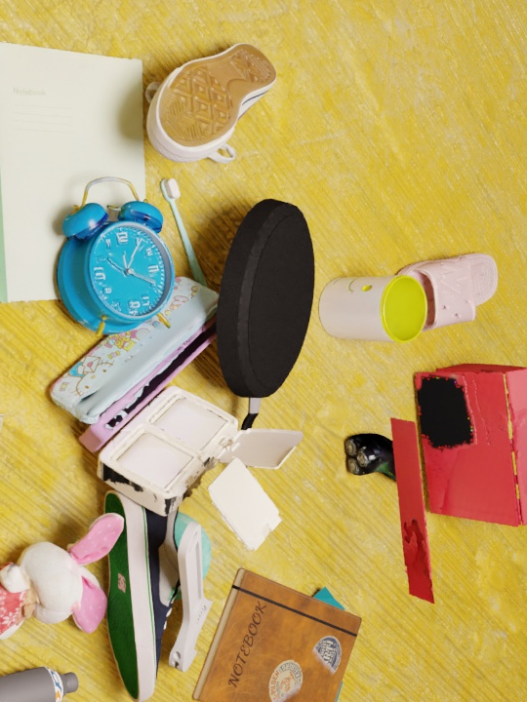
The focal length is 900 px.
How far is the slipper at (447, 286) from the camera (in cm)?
124.3
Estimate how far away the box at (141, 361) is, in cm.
94.7
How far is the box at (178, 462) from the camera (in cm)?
91.0
